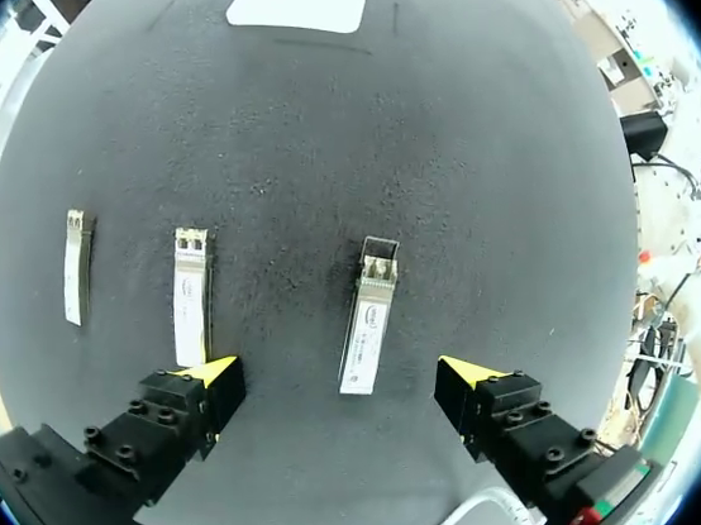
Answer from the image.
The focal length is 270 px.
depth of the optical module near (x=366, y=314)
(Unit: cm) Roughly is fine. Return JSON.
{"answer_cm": 10}
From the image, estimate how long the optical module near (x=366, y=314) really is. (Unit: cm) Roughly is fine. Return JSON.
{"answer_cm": 7}
